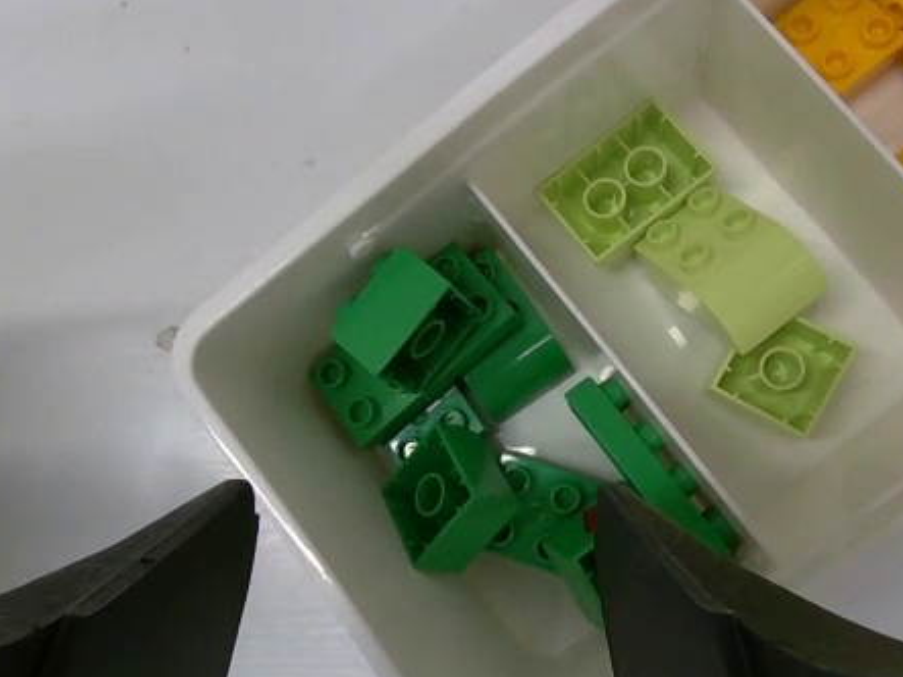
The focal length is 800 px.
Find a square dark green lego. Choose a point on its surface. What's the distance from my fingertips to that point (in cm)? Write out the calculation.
Where the fingertips would meet: at (420, 503), depth ≈ 14.9 cm
Square dark green lego: at (408, 319), depth ≈ 20.9 cm
Ahead = object depth − fingertip depth = 20.9 − 14.9 = 6.0 cm
Right of the fingertips ≈ -0.5 cm
Down from the fingertips ≈ -4.0 cm
Straight-line distance = √(ahead² + right² + down²) = √(6.0² + (-0.5)² + (-4.0)²) = 7.2 cm
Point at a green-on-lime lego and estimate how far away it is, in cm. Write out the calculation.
Pixel: (634, 176)
Edges: (571, 231), (685, 135)
Size in the image = √((685 − 571)² + (231 − 135)²) = 149 px
Real size ≈ 4.5 cm
Distance = focal length × real size ÷ size in the image = 800 × 4.5 ÷ 149 = 24.2 cm
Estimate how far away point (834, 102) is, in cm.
20.2
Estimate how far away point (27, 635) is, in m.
0.08
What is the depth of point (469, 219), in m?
0.24
